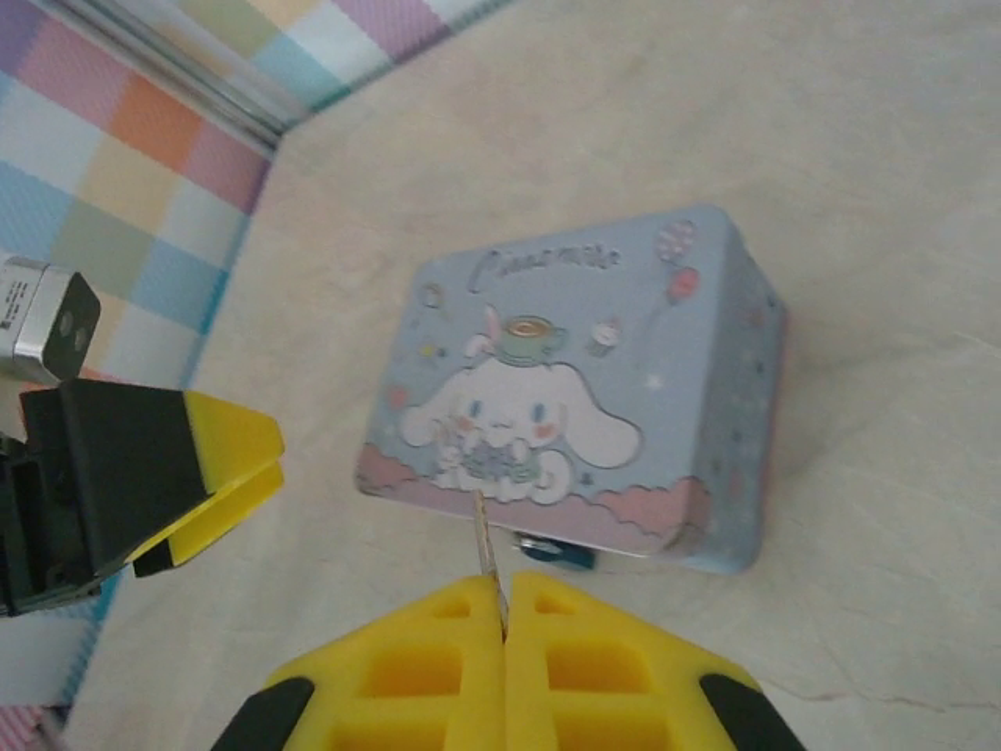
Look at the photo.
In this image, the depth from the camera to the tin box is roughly twenty-four centimetres.
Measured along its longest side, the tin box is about eighteen centimetres.
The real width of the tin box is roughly thirteen centimetres.
